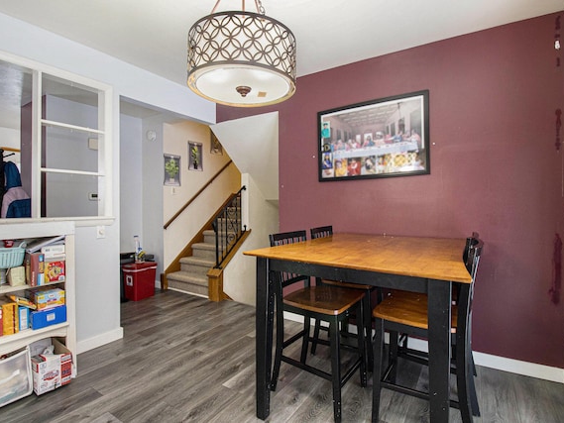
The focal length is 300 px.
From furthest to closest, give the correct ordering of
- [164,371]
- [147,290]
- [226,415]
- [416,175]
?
1. [147,290]
2. [416,175]
3. [164,371]
4. [226,415]

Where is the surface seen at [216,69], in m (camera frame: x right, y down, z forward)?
(-0.28, -0.60, 1.25)

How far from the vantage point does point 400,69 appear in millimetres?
2570

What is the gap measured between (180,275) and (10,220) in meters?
2.24

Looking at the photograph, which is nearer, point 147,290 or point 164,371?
point 164,371

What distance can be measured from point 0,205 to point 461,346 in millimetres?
3264

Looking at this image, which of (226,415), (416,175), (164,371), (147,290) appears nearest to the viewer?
(226,415)

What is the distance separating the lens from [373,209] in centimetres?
272

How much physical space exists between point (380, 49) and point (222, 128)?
197 centimetres

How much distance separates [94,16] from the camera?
2.05 meters

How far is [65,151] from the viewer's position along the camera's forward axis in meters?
2.96

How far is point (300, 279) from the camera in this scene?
6.46ft

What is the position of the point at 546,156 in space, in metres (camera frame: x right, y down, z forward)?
(1.81, -0.38, 2.08)

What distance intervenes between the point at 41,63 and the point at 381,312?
2899 mm

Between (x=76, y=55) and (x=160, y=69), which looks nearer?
(x=76, y=55)

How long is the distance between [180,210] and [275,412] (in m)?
3.25

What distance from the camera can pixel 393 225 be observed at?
2624 mm

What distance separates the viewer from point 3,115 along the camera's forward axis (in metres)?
2.54

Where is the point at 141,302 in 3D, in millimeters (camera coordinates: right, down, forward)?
(-1701, 1100, 3576)

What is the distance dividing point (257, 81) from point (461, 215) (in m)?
1.88

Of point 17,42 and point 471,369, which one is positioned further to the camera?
point 17,42

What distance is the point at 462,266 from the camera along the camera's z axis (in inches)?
50.6

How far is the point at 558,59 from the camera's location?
204 cm
